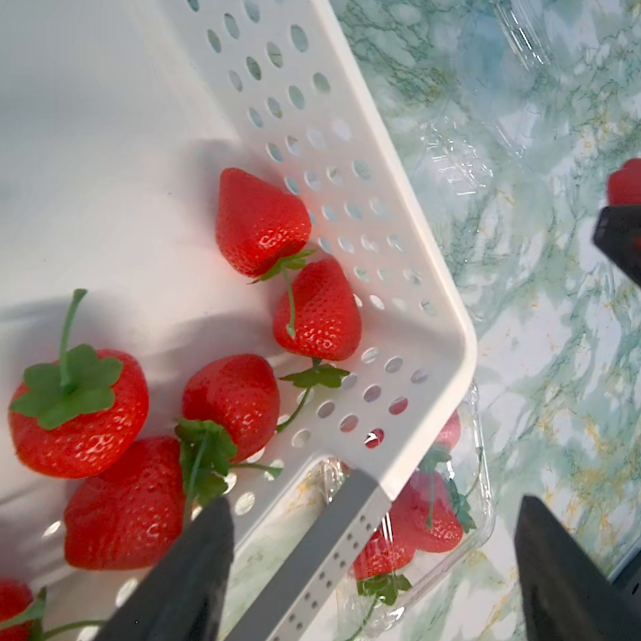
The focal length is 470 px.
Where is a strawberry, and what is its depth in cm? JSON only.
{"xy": [81, 397], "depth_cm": 14.6}
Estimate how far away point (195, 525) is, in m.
0.083
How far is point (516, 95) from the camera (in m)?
0.343
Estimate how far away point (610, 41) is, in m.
0.434
